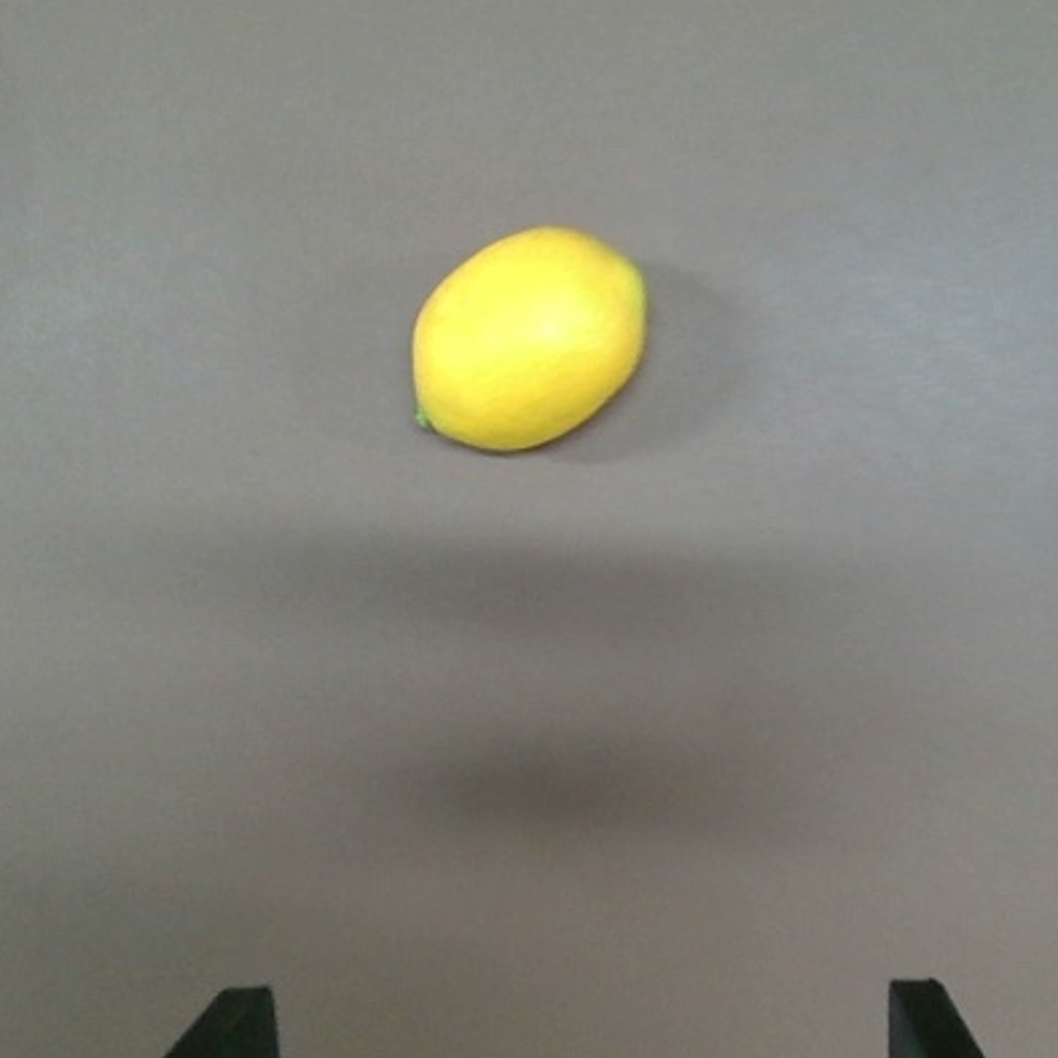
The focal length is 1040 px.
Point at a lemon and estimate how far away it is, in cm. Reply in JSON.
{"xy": [530, 337], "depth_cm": 30.8}
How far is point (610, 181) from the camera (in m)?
0.34
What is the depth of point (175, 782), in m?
0.39
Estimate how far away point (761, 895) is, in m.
0.37
